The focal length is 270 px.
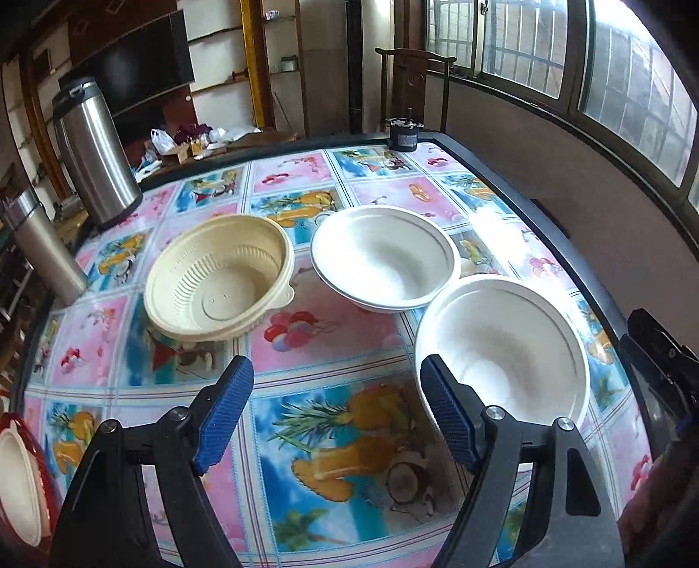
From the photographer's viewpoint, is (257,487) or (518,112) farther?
(518,112)

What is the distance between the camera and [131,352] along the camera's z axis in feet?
0.687

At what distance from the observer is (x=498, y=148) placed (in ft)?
3.296

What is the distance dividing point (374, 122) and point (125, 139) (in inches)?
81.83

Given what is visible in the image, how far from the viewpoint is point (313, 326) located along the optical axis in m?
0.225

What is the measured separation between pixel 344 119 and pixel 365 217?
207.8 centimetres

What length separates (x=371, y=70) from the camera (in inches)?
52.88

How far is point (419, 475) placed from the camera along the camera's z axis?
0.144 meters

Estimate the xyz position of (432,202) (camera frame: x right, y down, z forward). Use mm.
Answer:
(133, -114, 341)

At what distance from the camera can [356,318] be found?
0.228 meters

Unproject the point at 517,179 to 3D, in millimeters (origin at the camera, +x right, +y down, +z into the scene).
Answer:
(844, -494, 969)

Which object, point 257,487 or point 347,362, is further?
point 347,362

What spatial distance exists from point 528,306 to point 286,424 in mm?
208

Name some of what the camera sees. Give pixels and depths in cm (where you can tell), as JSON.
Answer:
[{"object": "deeper white bowl", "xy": [503, 350], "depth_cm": 19.3}, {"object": "wooden chair", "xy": [415, 83], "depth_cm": 112.7}, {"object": "beige ribbed bowl", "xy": [219, 284], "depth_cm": 25.5}, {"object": "small dark jar", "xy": [404, 136], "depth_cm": 44.2}, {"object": "large steel thermos", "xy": [92, 149]}, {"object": "colourful fruit-print cloth", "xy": [332, 350], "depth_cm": 21.0}]

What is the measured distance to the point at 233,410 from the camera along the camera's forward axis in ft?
0.285

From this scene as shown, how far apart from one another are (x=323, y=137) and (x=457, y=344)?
0.501 m

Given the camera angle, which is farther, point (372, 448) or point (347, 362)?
point (347, 362)

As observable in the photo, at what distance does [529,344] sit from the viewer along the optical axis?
179 mm
